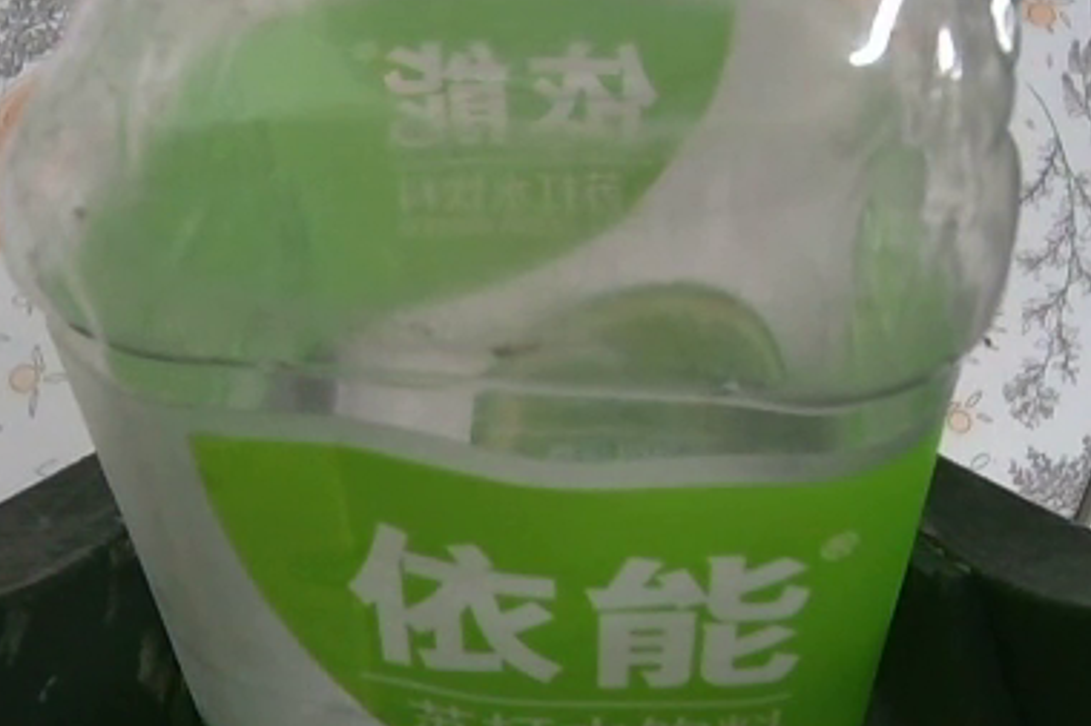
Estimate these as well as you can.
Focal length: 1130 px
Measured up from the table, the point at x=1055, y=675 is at 30.3 centimetres.
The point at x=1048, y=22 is 0.0 centimetres above the table.
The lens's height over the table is 36.7 centimetres.
